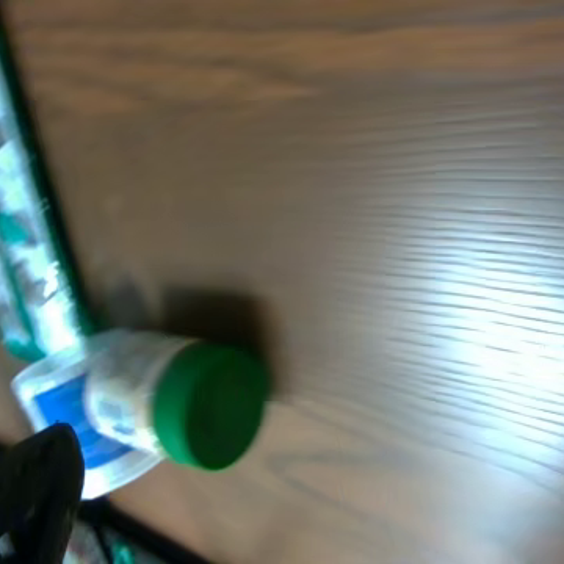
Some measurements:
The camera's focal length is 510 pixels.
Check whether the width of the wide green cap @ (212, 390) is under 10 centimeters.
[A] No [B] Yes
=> B
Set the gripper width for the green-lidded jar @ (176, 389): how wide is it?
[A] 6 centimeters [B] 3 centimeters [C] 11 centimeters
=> A
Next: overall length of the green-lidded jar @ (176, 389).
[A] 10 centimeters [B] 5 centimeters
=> A
